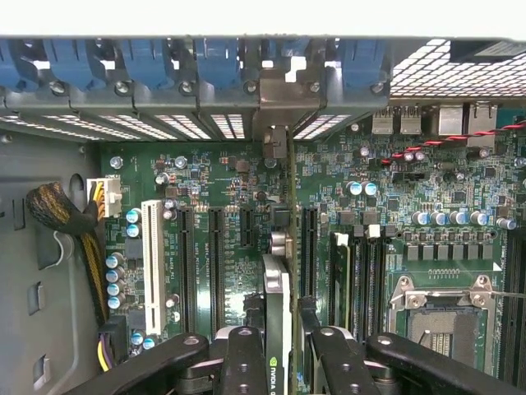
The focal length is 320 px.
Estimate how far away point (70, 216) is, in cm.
14.8
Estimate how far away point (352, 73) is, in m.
0.09
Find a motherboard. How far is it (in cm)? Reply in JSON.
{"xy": [403, 221], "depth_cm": 21.8}
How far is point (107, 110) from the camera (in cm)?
10.7
